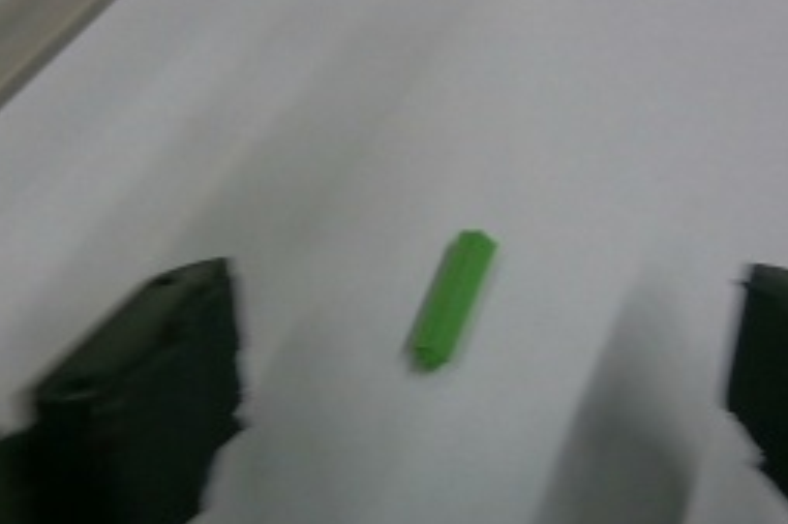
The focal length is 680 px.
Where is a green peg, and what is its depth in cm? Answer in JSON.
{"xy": [448, 299], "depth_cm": 11.4}
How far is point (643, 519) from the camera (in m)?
0.105
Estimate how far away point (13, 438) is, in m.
0.063
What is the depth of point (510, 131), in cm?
13.5
